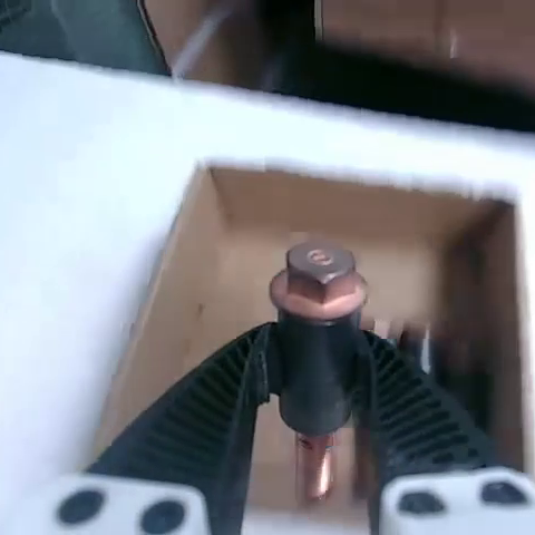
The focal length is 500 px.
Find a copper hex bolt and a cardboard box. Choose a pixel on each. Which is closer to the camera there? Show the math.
Copper hex bolt: pixel (319, 287), depth ≈ 11.1 cm
Cardboard box: pixel (435, 251), depth ≈ 26.5 cm
Comparison: 11.1 < 26.5
Closer: copper hex bolt
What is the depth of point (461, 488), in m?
0.076
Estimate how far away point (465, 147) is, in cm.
30.8
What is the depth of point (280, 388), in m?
0.129
